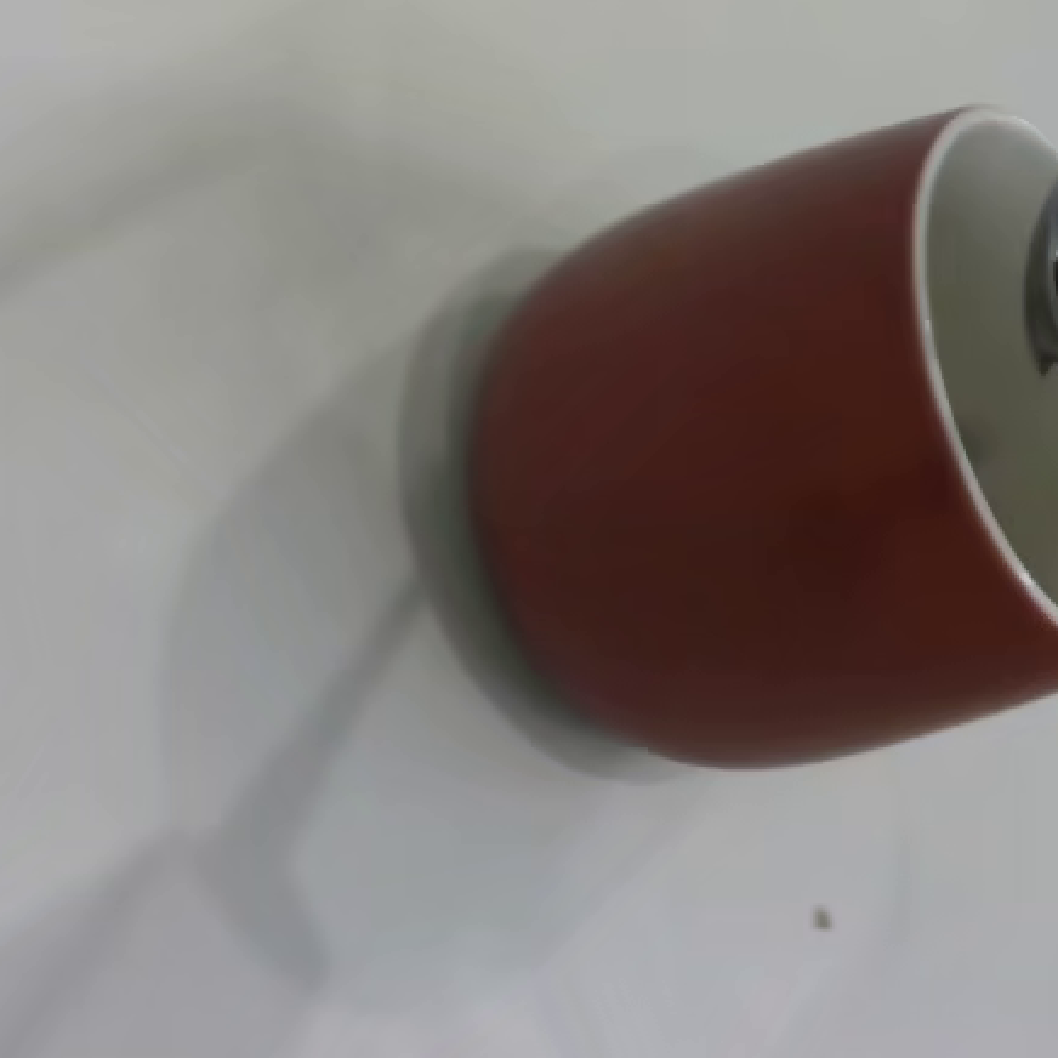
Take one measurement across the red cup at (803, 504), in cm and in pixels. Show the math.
True size ≈ 8.5 cm
Endpoints: (731, 177), (858, 748)
Apparent size = sqrt((858 - 731)^2 + (748 - 177)^2) = 585 px
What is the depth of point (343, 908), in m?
0.203
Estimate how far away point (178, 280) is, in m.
0.203
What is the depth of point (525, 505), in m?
0.215
